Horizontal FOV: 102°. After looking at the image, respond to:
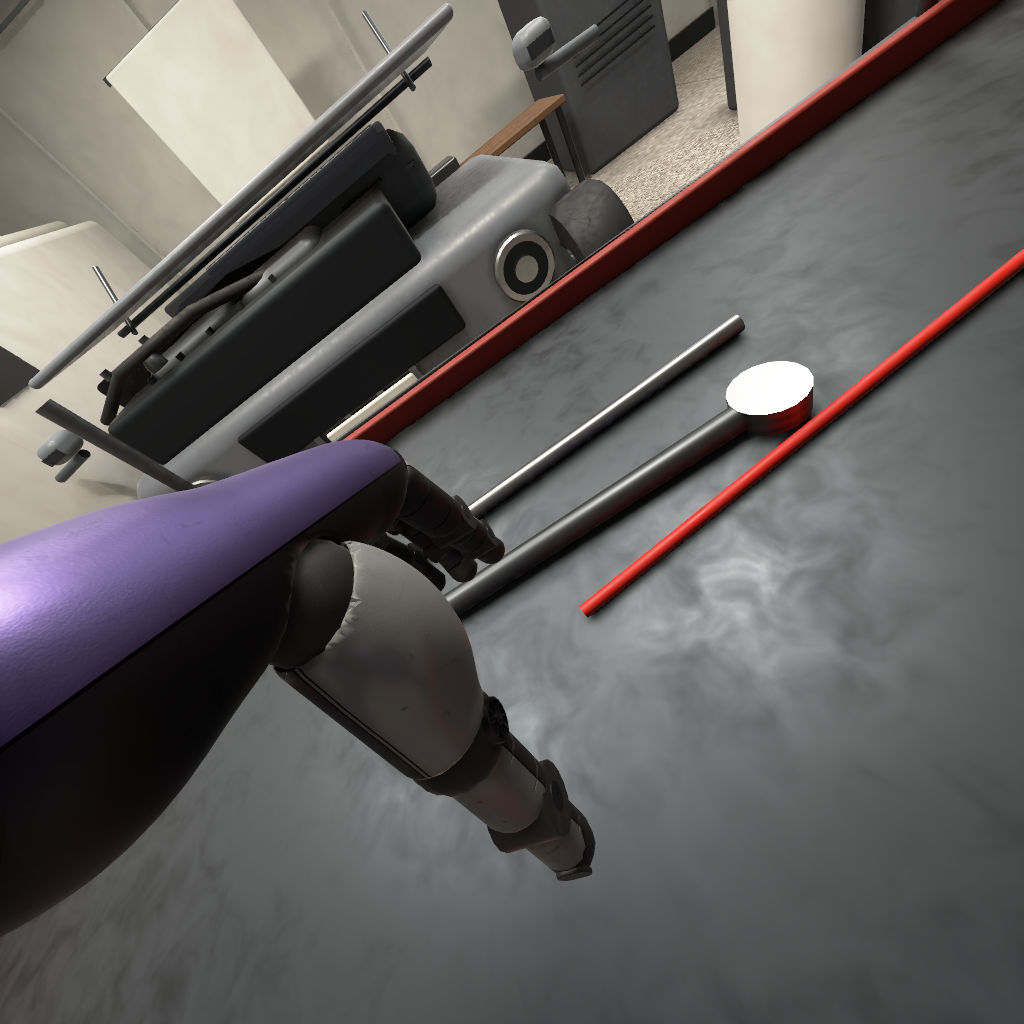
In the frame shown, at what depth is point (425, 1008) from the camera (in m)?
0.355

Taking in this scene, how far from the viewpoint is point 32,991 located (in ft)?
1.912

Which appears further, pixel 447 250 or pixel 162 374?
pixel 162 374

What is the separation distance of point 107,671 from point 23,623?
0.045 ft

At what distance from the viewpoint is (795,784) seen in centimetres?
32.0

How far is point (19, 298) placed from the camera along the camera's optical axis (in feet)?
9.664

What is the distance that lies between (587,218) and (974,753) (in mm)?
2185

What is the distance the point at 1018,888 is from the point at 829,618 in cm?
17.9

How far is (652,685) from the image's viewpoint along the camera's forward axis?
16.11 inches

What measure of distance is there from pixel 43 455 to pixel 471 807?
3.381m

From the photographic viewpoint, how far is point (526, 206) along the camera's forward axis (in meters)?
1.987

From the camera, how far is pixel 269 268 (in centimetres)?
209.8

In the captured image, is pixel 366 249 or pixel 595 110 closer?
pixel 366 249

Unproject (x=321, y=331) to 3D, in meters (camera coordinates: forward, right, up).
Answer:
(2.141, -0.985, 0.933)

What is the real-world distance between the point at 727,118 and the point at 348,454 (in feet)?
15.040

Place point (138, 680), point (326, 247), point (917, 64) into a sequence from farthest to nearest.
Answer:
point (326, 247)
point (917, 64)
point (138, 680)

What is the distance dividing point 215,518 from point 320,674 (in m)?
0.051

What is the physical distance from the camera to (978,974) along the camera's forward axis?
239 mm

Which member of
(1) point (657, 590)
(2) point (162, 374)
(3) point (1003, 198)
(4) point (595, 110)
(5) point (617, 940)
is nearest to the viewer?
(5) point (617, 940)

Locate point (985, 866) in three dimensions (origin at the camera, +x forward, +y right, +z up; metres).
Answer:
(0.258, 0.295, -0.221)

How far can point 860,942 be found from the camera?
0.265 m

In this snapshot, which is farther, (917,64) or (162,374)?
(162,374)

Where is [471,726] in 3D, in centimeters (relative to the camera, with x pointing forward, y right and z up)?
(14.6, -1.4, -7.6)
